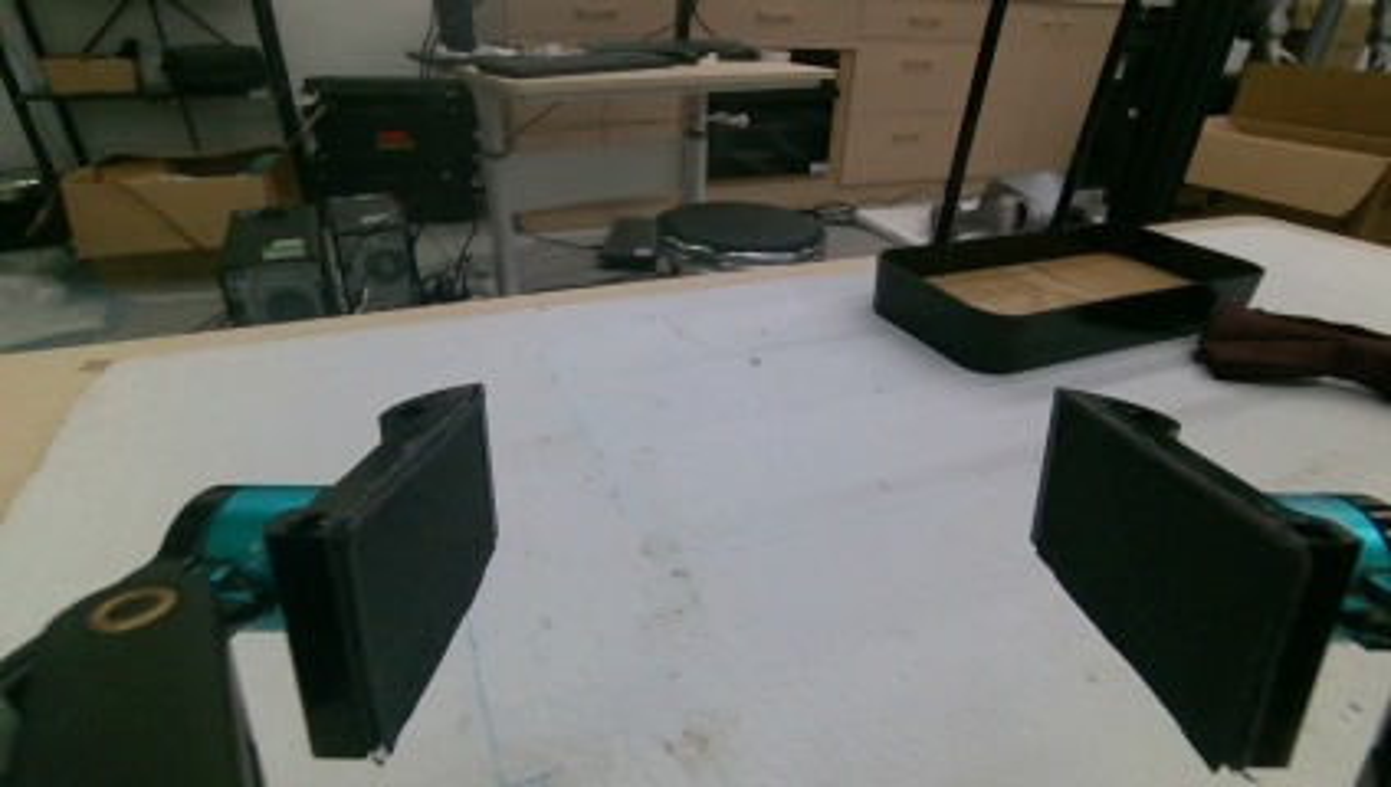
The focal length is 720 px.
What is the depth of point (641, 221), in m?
2.575
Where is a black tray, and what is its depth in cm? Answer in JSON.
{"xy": [992, 342], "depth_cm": 32.6}
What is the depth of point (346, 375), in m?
0.317
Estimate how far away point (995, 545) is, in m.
0.229
